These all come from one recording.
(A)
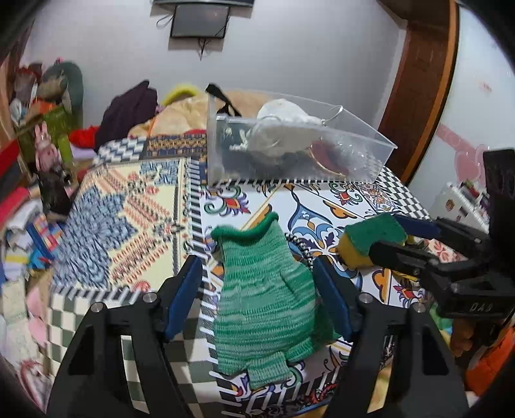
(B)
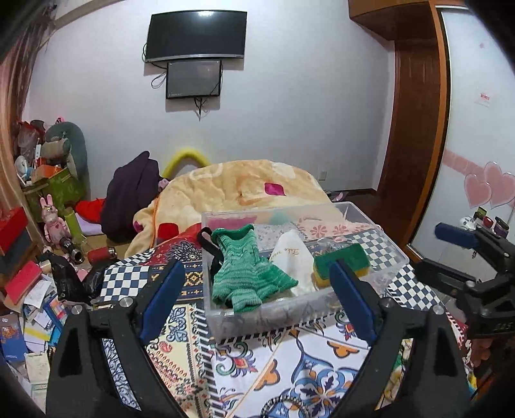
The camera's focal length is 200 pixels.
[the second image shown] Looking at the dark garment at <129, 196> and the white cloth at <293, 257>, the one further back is the dark garment.
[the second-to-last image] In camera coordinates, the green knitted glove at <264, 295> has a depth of 11 cm.
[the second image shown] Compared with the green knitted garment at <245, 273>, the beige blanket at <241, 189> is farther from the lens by 61 cm.
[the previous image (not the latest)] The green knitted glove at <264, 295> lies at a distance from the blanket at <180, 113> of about 80 cm.
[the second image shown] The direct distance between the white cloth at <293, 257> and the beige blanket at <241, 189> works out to 56 cm.
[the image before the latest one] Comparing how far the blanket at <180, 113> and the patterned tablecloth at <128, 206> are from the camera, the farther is the blanket.
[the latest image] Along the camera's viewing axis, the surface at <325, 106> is 156 cm out.
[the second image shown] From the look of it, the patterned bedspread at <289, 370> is 16 cm from the camera.
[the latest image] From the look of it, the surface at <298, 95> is 146 cm from the camera.
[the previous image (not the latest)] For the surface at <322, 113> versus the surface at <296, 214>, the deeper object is the surface at <322, 113>.
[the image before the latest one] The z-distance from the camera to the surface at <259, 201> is 20 cm.
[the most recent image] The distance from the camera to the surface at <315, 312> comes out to 20 cm.
